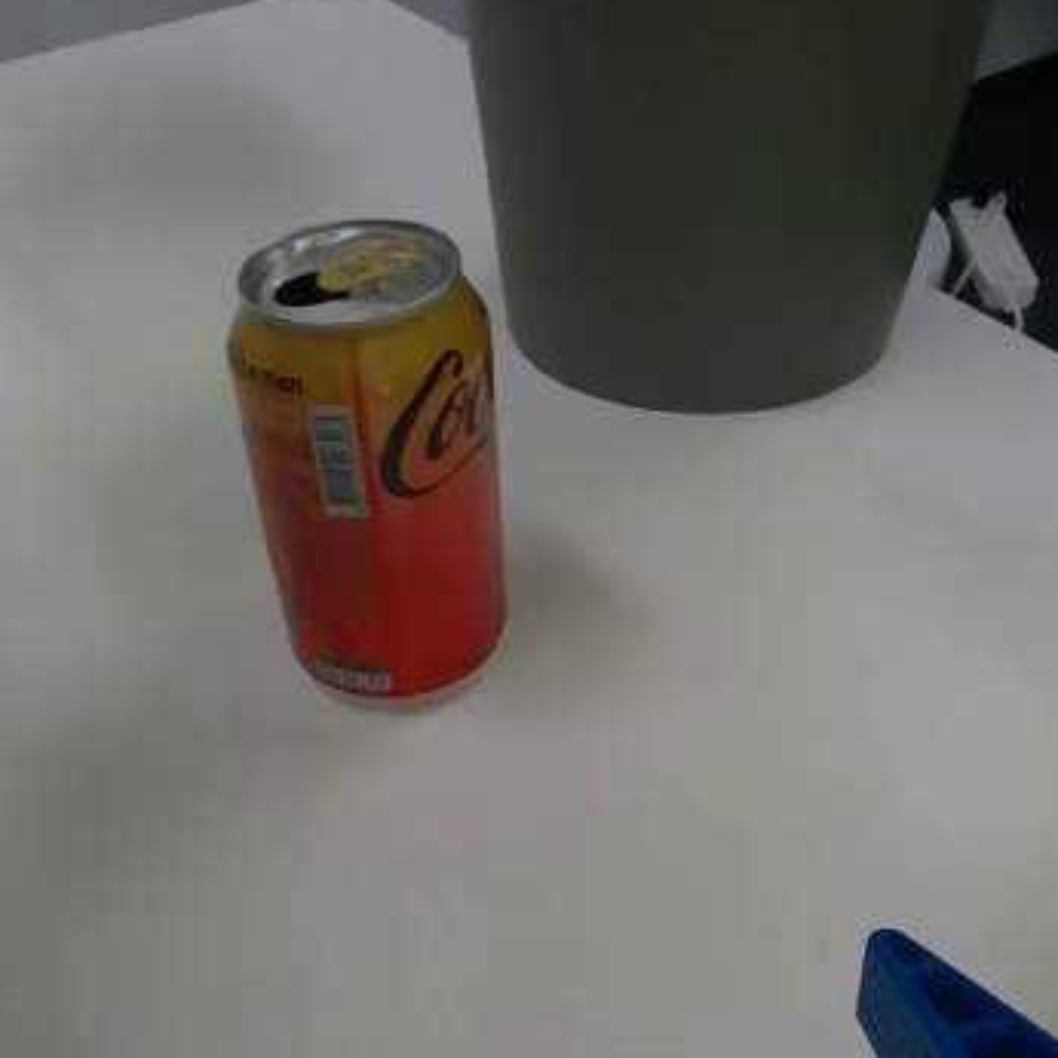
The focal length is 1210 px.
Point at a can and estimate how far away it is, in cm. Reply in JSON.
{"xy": [363, 391], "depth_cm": 27.7}
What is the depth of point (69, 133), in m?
0.735
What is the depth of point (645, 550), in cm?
39.6
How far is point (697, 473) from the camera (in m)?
0.425
